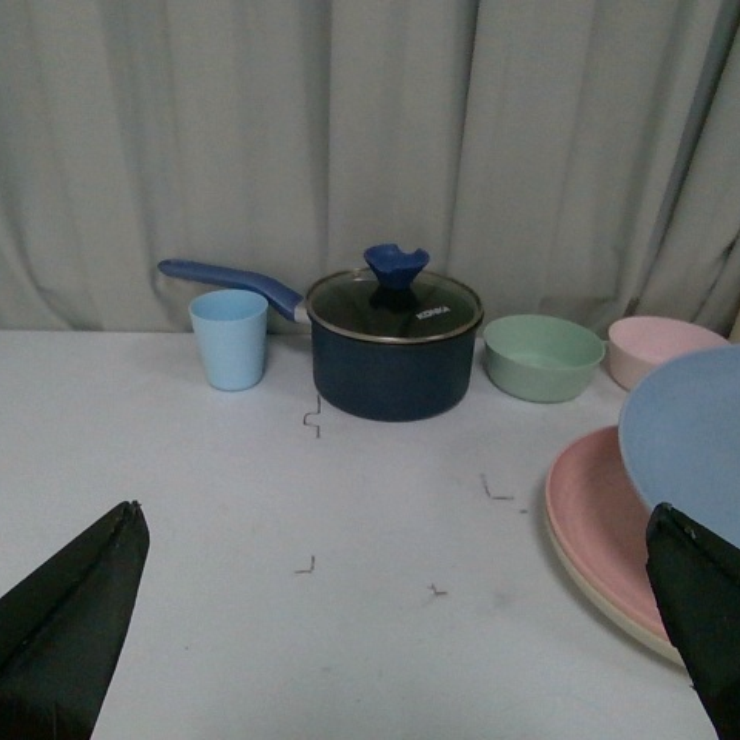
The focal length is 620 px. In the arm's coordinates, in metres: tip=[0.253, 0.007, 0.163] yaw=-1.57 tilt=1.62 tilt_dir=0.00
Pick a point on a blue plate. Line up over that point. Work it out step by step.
Blue plate: at (720, 427)
Spot straight below the gripper: below the image
Gap right in the image ≈ 0.265 m
Gap up in the image ≈ 0.274 m
Image right, in the arm's axes = (cos(yaw), sin(yaw)) = (cos(-1.57), sin(-1.57)) = (0.001, -1.000)
Image up, in the arm's axes = (-sin(yaw), cos(yaw)) = (1.000, 0.001)
Move = gap right × image right + gap up × image up = 0.265 × (0.001, -1.000) + 0.274 × (1.000, 0.001) = (0.274, -0.265) m
Goal = tip + move = (0.253, 0.007) + (0.274, -0.265) = (0.527, -0.258) m
Distance to move = √(0.274² + (-0.265)²) = 0.381 m
Already lined up (within 0.02 m)? 0.381 ≥ 0.02, so no
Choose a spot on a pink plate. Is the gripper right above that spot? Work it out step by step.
Pink plate: at (597, 512)
Spot straight below the gripper: below the image
Gap right in the image ≈ 0.195 m
Gap up in the image ≈ 0.272 m
Image right, in the arm's axes = (cos(yaw), sin(yaw)) = (cos(-1.57), sin(-1.57)) = (0.001, -1.000)
Image up, in the arm's axes = (-sin(yaw), cos(yaw)) = (1.000, 0.001)
Move = gap right × image right + gap up × image up = 0.195 × (0.001, -1.000) + 0.272 × (1.000, 0.001) = (0.272, -0.195) m
Goal = tip + move = (0.253, 0.007) + (0.272, -0.195) = (0.525, -0.188) m
Distance to move = √(0.272² + (-0.195)²) = 0.335 m
Lined up (within 0.02 m)? 0.335 ≥ 0.02, so no
